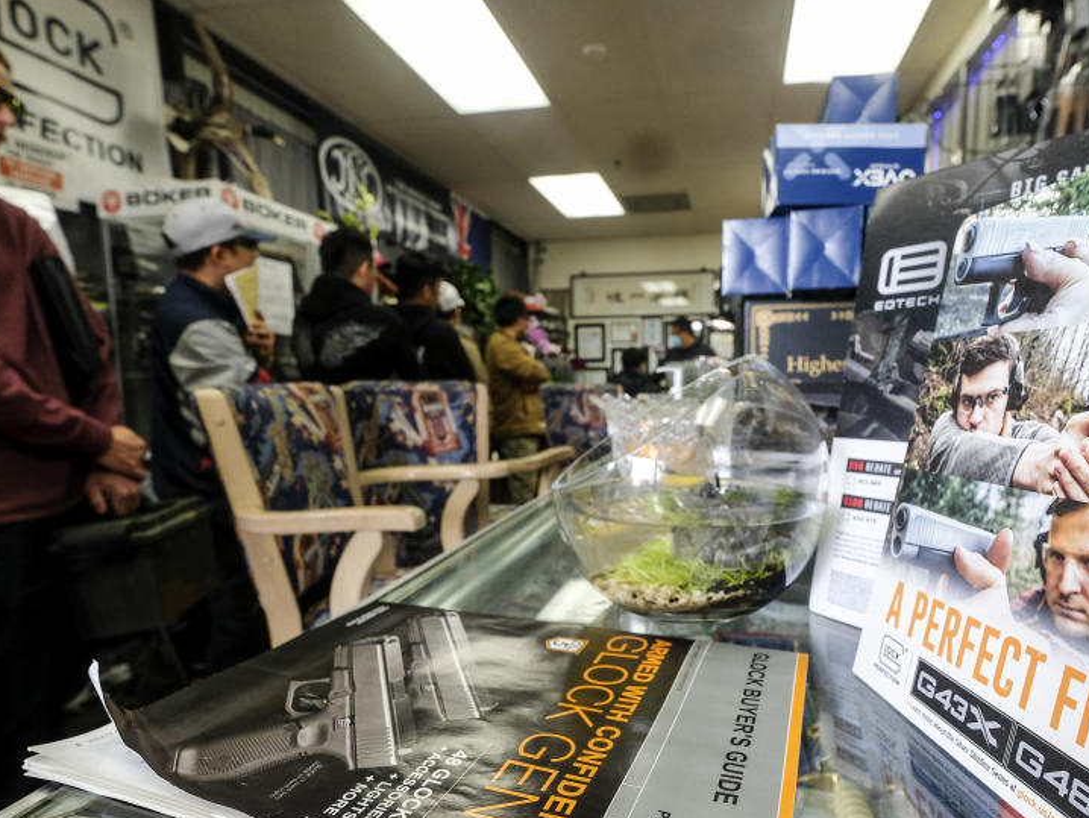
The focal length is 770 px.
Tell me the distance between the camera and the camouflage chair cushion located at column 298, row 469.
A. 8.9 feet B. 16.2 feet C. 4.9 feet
C. 4.9 feet
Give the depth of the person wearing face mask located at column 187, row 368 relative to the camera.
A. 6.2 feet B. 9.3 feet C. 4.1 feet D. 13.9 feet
A. 6.2 feet
